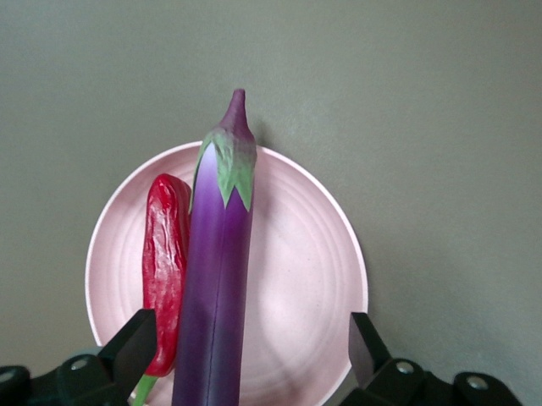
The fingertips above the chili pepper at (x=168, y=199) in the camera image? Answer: no
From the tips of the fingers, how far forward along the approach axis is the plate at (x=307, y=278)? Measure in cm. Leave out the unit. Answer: 6.3
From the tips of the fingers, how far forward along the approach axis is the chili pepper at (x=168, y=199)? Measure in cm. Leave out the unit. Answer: 6.2
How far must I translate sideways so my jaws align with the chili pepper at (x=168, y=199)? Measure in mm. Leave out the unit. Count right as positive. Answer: -61
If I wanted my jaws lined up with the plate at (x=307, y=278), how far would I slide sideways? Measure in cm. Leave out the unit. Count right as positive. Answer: 3.4
